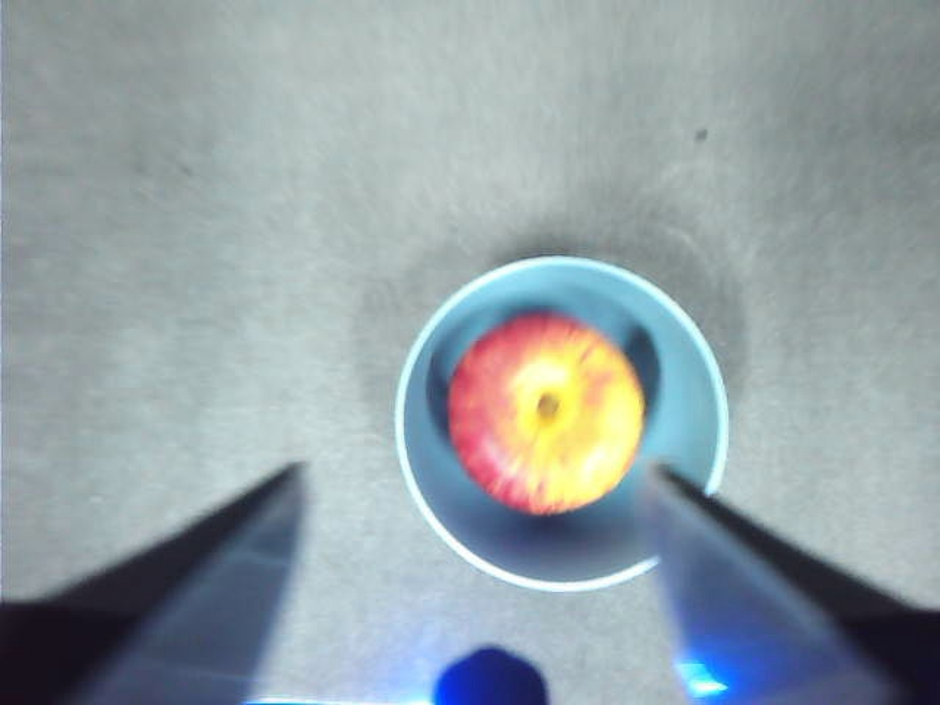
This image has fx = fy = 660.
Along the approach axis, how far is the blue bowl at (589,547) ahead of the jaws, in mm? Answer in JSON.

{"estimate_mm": 95}

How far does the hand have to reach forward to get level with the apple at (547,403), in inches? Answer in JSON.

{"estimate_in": 3.8}

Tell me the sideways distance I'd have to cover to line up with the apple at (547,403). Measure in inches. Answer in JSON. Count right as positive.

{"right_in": 0.9}

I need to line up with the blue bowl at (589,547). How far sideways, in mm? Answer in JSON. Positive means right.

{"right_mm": 42}

